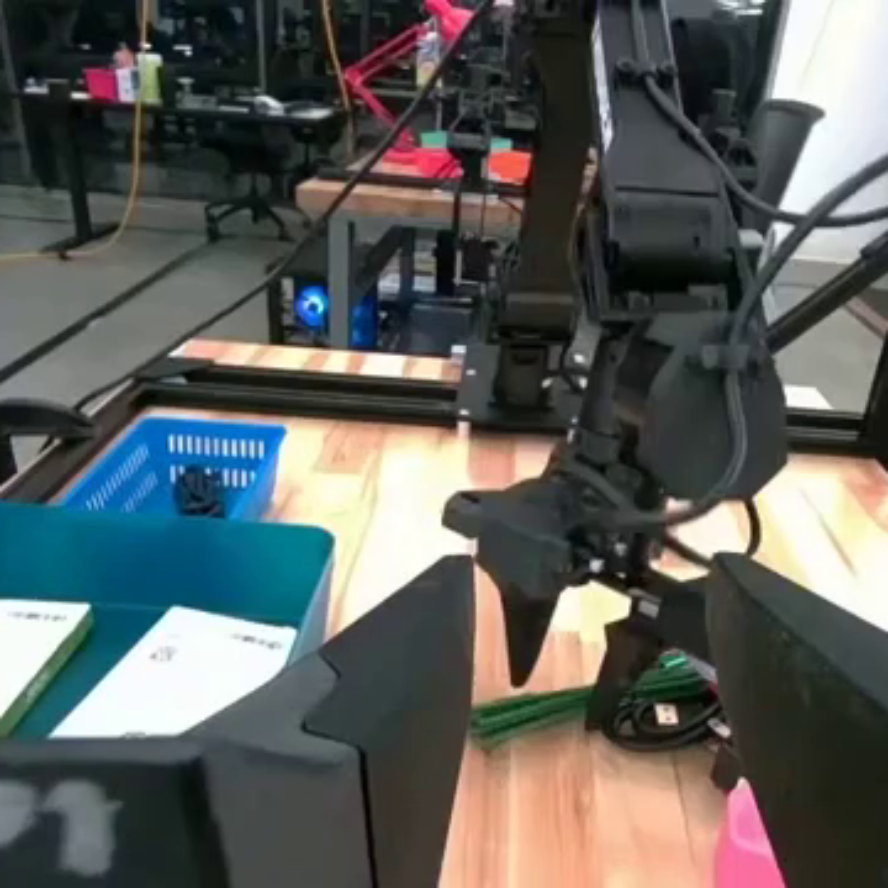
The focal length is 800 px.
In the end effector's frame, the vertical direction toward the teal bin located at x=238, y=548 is down.
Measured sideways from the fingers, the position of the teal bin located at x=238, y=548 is 188 millimetres to the left.
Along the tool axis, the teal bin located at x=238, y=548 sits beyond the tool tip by 342 millimetres.
